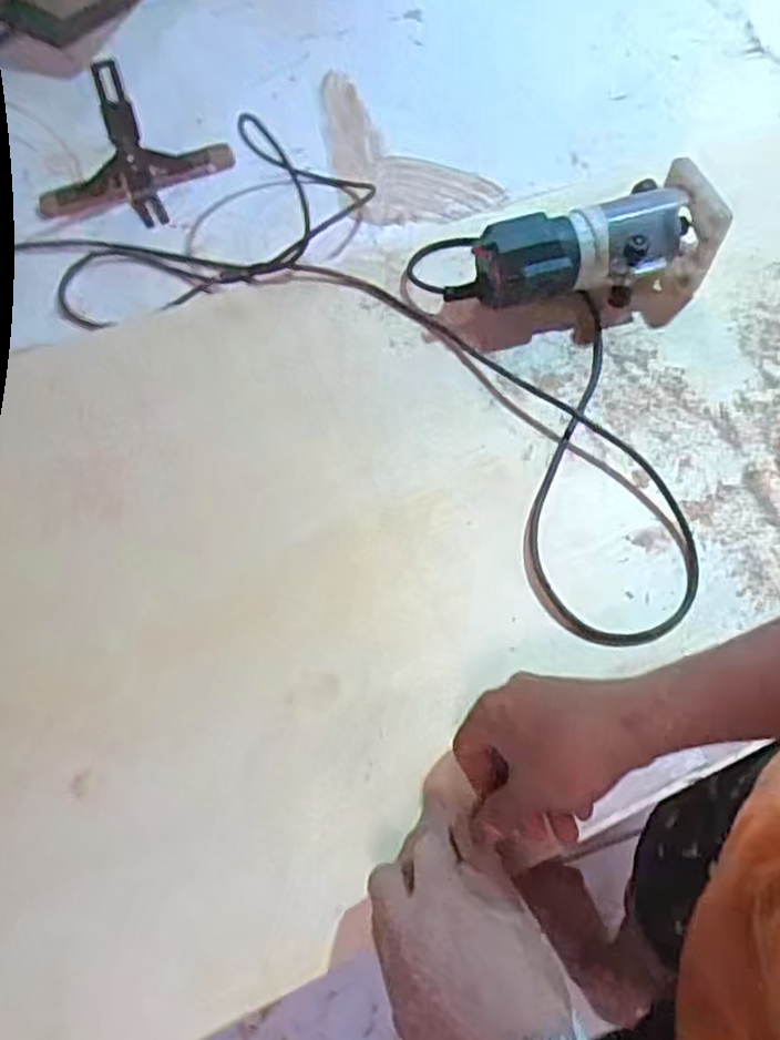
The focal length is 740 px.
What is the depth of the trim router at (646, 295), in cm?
64.9
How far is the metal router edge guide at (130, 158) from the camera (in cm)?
70.1
